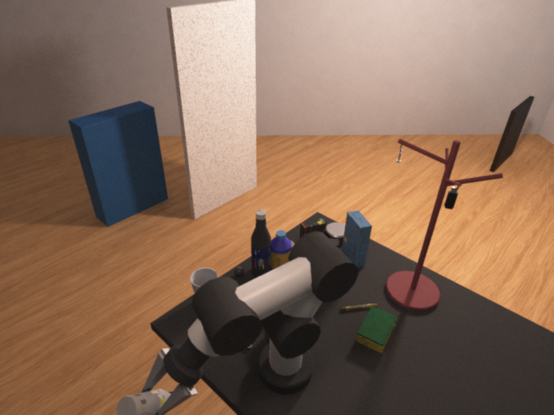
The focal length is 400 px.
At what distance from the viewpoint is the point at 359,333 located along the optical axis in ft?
3.44

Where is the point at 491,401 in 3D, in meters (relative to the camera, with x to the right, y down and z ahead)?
(0.499, 0.452, 0.940)

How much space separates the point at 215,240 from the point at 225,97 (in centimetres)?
95.8

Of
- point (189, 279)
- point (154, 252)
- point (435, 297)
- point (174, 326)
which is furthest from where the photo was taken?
point (154, 252)

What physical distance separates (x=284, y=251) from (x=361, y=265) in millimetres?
268

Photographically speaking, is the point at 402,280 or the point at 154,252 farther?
the point at 154,252

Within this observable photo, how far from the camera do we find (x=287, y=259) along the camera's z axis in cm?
124.6

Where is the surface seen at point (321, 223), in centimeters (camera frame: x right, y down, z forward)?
(15.2, 5.3, 137.8)

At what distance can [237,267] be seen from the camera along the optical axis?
1251 millimetres

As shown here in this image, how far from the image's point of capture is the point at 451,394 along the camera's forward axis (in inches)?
37.48

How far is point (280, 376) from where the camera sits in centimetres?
94.2

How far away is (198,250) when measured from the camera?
264.5 centimetres

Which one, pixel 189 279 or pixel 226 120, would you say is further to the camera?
pixel 226 120

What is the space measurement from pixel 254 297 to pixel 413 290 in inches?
24.92

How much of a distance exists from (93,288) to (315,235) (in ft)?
6.33

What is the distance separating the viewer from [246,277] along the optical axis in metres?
1.26

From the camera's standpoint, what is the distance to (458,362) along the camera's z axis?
3.362ft
